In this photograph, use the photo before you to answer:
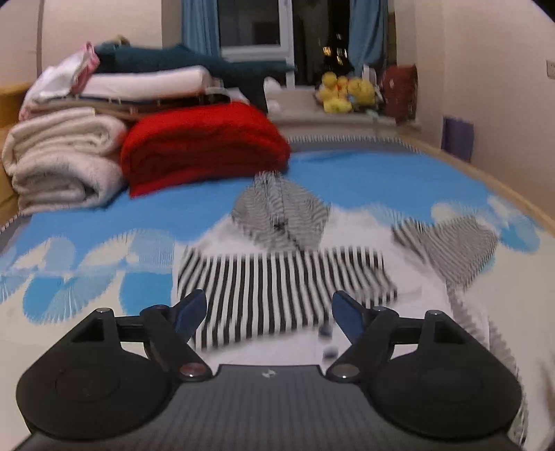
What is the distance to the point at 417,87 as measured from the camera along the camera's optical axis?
1.211 m

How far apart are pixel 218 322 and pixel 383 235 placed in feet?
1.303

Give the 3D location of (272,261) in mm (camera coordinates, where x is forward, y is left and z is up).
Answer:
(484, -1, -55)

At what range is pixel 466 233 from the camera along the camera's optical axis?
519mm

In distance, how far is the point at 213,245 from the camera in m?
0.533

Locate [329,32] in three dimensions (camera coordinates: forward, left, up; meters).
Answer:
(1.713, -0.504, 1.764)

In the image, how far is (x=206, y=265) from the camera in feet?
1.565

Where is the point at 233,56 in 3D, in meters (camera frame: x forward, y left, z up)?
(1.736, 0.315, 1.442)

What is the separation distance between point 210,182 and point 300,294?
59.1cm

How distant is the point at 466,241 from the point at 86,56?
1373 millimetres

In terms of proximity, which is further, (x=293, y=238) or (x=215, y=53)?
(x=215, y=53)

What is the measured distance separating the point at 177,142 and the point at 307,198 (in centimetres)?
44.2

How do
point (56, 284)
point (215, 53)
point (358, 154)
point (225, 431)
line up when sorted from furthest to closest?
point (215, 53) > point (358, 154) > point (56, 284) > point (225, 431)

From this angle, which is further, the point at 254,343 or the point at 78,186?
the point at 78,186

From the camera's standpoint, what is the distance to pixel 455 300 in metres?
0.345

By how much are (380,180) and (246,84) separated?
0.631 meters

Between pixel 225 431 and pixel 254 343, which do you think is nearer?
pixel 225 431

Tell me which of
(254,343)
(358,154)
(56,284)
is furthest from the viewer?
(358,154)

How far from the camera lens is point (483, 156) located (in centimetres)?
108.2

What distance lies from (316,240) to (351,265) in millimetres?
103

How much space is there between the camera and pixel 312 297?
1.318 feet

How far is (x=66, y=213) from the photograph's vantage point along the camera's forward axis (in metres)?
0.708

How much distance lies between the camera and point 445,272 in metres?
0.408
